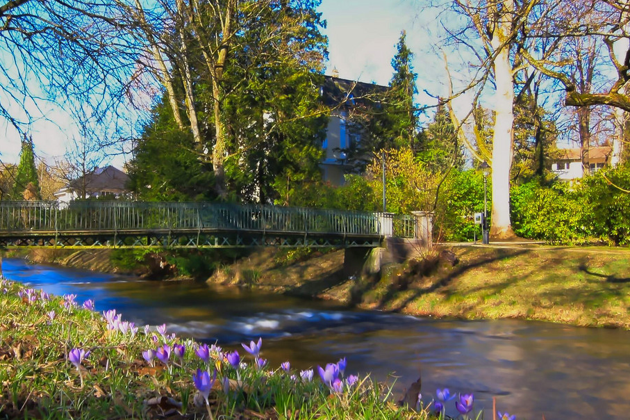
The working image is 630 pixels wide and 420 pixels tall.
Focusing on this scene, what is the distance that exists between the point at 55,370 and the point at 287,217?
63.0 feet

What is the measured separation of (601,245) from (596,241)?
0.79m

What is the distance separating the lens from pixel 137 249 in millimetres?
27881

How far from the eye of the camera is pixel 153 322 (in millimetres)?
17366

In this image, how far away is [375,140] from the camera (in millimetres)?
44012

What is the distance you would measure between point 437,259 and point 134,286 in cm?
1270

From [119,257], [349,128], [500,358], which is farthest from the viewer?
[349,128]

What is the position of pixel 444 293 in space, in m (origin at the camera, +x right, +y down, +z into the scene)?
(3.79, 2.44, 19.12)

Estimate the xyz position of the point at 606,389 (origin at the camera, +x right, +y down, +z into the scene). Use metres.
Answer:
(4.76, 2.92, 10.95)

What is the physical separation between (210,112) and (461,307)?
13801mm

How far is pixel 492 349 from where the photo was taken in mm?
13795

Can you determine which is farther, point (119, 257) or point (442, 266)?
point (119, 257)

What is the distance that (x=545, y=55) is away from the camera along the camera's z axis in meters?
11.9

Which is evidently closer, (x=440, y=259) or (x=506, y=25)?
(x=506, y=25)

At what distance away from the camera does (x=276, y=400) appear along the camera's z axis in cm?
222

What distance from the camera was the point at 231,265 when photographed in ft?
88.7

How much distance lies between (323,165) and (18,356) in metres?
46.6

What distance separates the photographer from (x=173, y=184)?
24.7 metres

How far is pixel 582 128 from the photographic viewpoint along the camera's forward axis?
32807 millimetres

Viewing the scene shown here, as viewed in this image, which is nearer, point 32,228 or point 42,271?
point 32,228

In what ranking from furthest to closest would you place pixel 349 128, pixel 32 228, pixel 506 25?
pixel 349 128 → pixel 32 228 → pixel 506 25

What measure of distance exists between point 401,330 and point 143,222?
932cm

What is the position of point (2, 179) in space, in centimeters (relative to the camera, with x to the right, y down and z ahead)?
(-891, -85, 1672)
